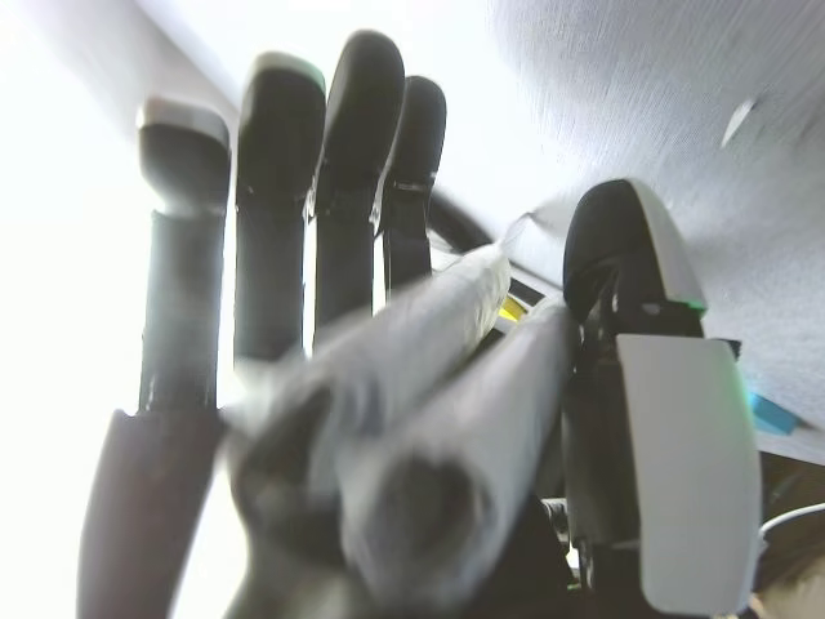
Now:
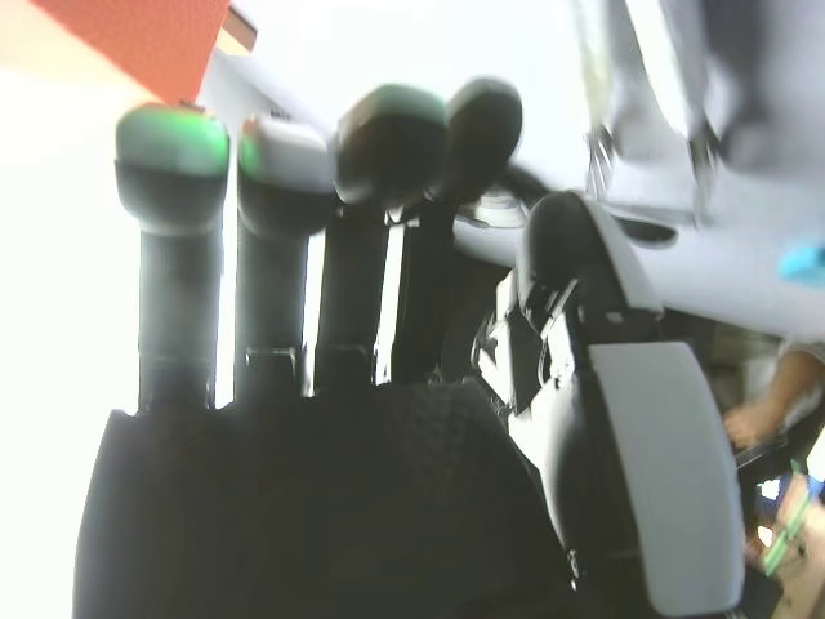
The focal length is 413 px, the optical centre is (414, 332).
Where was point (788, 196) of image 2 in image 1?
[768, 365]
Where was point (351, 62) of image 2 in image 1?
[292, 38]
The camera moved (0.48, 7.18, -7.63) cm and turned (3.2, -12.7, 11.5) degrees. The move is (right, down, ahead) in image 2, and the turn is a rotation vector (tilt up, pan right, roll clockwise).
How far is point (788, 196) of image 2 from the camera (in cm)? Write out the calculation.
Same point in image 1: (768, 365)
Lens distortion: too large to triangulate
Depth ≈ 24.9 cm
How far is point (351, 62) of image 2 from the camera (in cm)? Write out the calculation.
Same point in image 1: (292, 38)
Lens distortion: too large to triangulate
Depth ≈ 28.4 cm
